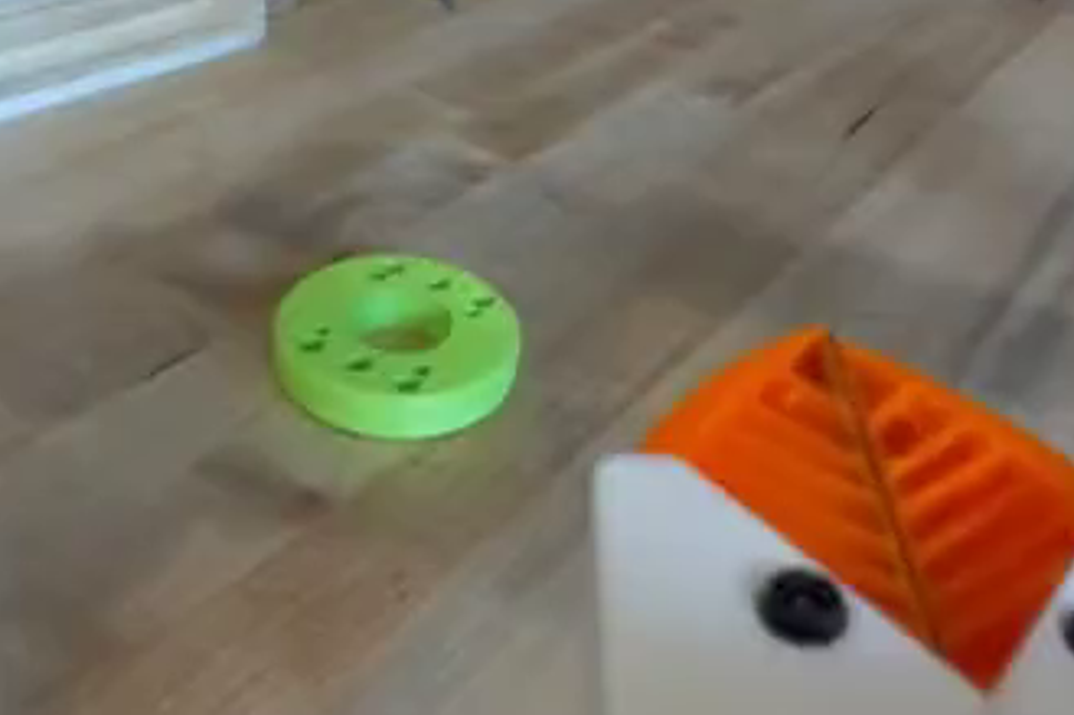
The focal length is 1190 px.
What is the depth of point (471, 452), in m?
0.416
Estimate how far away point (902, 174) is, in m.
0.627
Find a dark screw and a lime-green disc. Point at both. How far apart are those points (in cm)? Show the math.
Dark screw: pixel (798, 599), depth ≈ 11.3 cm
Lime-green disc: pixel (393, 324), depth ≈ 45.4 cm
Offset across the image ≈ 8.3 cm
Depth offset = 45.4 - 11.3 = 34.1 cm
Straight-line distance = √(offset across the image² + depth offset²) = √(8.3² + 34.1²) = 35.1 cm
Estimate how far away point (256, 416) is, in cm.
41.7
